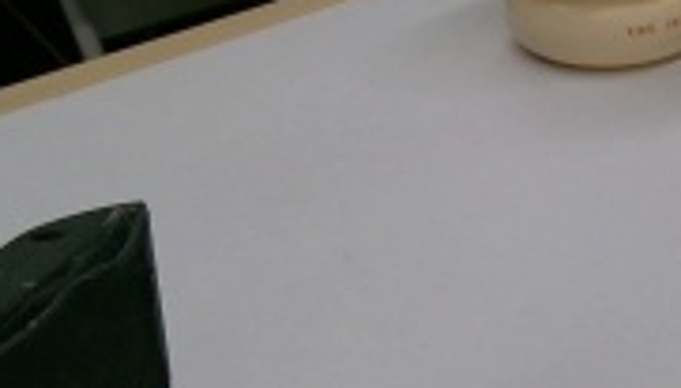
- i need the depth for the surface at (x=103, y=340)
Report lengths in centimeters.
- 8.4 cm
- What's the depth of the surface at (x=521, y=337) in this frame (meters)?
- 0.232 m
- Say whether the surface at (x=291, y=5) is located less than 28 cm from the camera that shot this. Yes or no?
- No
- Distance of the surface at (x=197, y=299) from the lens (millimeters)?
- 282 mm
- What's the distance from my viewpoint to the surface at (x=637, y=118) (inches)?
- 12.7 in
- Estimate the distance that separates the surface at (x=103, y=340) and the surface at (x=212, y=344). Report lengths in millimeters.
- 181 mm
